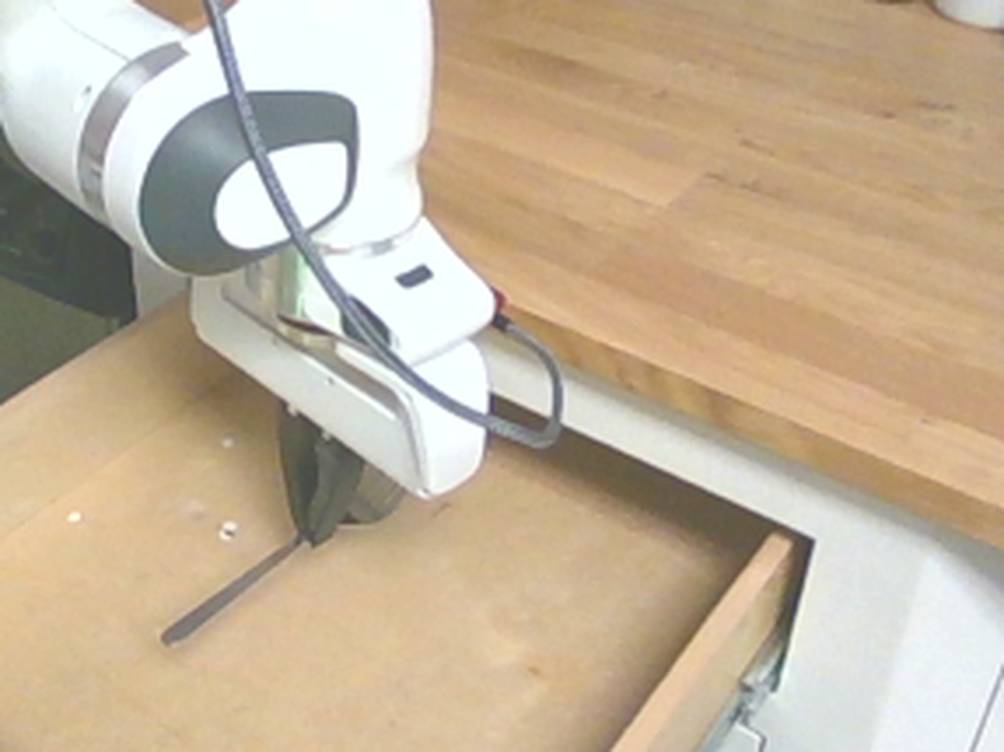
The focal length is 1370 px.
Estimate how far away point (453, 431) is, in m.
0.659
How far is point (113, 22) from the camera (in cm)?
62.4
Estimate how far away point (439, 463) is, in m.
0.661
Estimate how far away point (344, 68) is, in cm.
60.1
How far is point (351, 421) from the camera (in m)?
0.707
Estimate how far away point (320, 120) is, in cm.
58.2
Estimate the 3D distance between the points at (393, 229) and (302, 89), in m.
0.102
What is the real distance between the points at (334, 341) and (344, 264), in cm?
5.8
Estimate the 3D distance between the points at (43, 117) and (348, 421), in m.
0.224
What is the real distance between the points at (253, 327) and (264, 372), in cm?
2.6
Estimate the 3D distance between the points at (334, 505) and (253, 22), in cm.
29.9
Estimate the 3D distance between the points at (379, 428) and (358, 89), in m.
0.182
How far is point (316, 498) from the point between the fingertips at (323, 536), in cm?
3.9
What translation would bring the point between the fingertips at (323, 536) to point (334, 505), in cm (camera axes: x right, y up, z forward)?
0.6, 2.4, -3.1
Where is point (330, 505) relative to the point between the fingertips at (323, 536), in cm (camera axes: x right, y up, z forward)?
0.4, 2.5, -3.4
